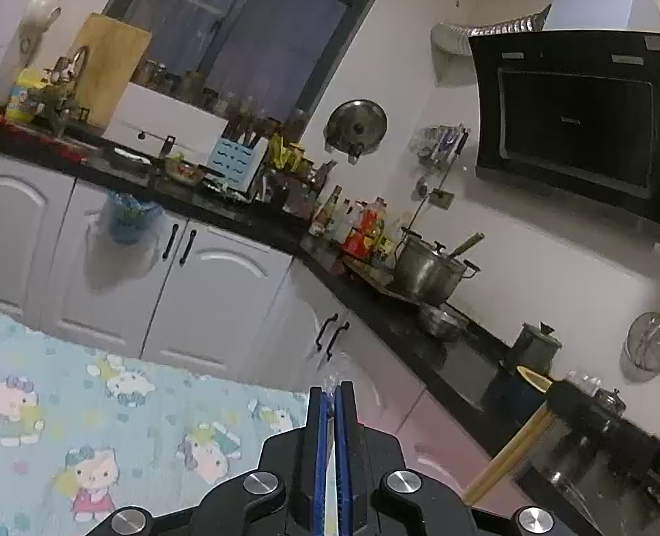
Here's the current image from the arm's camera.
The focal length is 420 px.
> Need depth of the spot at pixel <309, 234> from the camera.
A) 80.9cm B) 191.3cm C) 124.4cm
B
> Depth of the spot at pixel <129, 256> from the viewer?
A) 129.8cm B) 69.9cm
A
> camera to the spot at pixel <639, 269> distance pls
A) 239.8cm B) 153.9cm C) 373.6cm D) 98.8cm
D
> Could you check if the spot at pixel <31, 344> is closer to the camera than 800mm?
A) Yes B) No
A
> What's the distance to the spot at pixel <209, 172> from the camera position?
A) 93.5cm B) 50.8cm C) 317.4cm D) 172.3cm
D
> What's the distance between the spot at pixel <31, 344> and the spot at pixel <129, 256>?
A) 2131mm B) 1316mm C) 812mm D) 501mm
C
